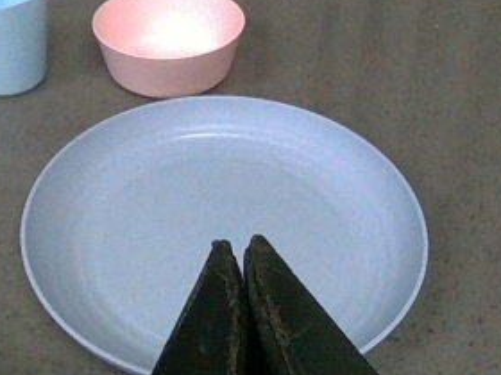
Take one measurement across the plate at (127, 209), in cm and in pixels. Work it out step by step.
True size: about 22.3 cm
Edges: (22, 252), (418, 210)
Size in the image = sqrt((418 - 22)^2 + (252 - 210)^2) = 398 px
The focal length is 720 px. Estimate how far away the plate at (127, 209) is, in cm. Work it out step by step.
Depth = focal length * true size / size in the image = 720 * 22.3 / 398 = 40.3 cm
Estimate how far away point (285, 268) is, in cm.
9.1
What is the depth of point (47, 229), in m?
0.407
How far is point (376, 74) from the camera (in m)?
0.588
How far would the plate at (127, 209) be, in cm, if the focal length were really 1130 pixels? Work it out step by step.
Depth = focal length * true size / size in the image = 1130 * 22.3 / 398 = 63.3 cm
